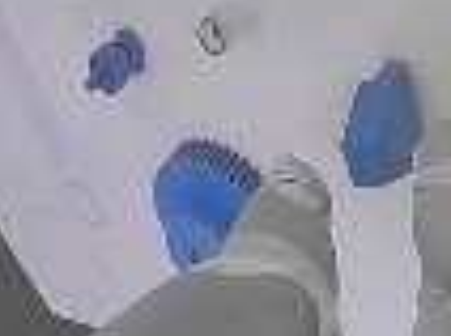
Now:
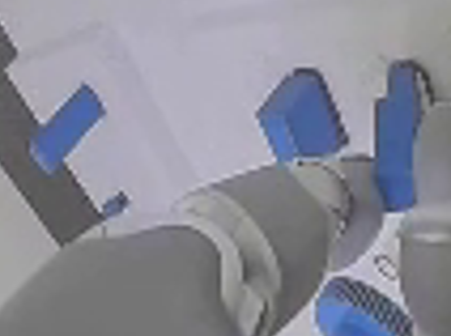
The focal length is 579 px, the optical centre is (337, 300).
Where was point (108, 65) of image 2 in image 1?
out of view
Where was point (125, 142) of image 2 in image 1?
out of view
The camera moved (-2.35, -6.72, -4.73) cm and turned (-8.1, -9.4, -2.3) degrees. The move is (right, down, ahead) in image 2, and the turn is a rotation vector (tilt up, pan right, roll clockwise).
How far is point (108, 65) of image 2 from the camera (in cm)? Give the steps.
In image 1: out of view, so can't triangulate
Depth ≈ 22.6 cm
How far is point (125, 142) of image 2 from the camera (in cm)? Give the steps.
In image 1: out of view, so can't triangulate
Depth ≈ 26.1 cm
